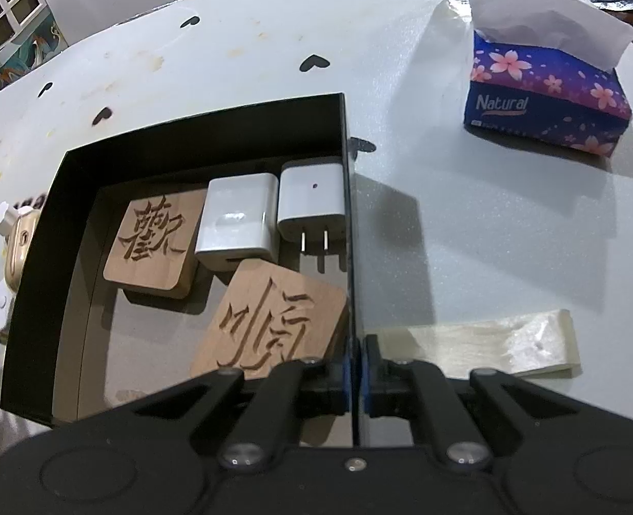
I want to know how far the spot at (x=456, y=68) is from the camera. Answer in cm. 28.3
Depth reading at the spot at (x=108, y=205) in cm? 26.3
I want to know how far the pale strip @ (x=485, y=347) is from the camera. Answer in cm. 18.3
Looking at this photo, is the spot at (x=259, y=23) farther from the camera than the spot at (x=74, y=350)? yep
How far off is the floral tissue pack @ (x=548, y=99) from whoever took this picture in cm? 19.4
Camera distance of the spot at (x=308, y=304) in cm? 19.3
